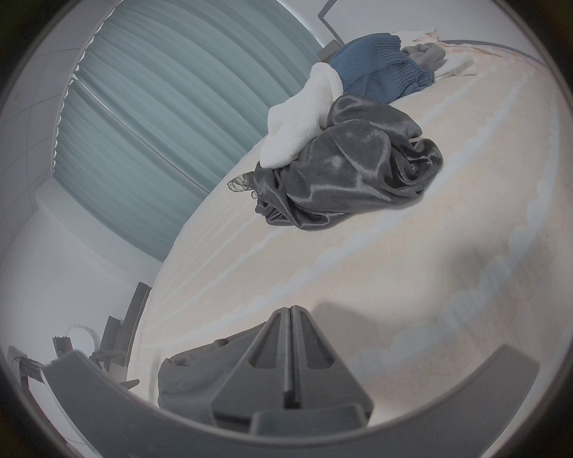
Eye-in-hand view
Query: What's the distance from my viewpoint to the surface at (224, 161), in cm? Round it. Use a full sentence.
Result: The camera sees the surface at (224, 161) at a depth of 134 cm.
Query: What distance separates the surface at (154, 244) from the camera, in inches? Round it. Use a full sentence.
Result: The depth of the surface at (154, 244) is 72 in.
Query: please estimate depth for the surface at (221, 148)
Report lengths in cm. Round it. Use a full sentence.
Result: The distance between the lens and the surface at (221, 148) is 125 cm.
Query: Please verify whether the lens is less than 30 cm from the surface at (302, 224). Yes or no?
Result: Yes.
